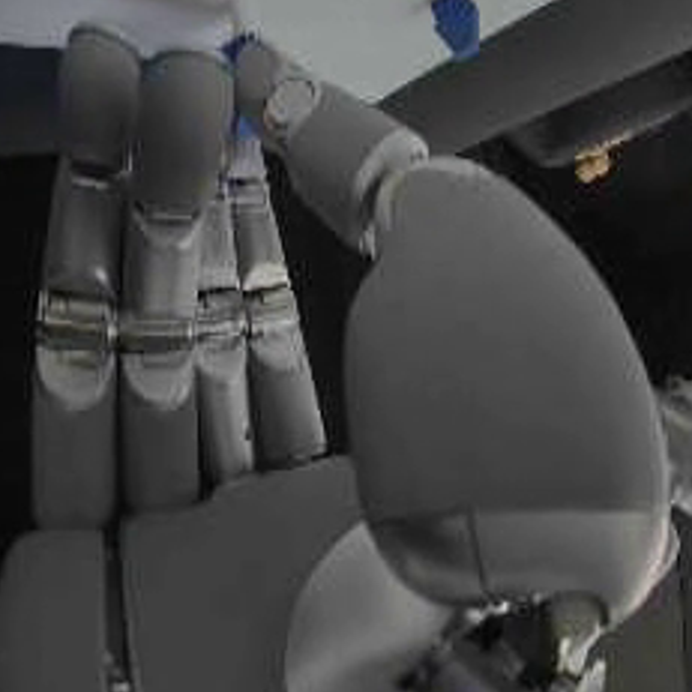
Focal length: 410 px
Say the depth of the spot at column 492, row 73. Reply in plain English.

287mm.

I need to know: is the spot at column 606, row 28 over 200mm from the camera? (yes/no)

yes

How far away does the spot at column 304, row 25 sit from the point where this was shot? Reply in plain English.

I'd estimate 140mm.

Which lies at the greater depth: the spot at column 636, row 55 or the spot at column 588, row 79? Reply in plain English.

Probably the spot at column 588, row 79.

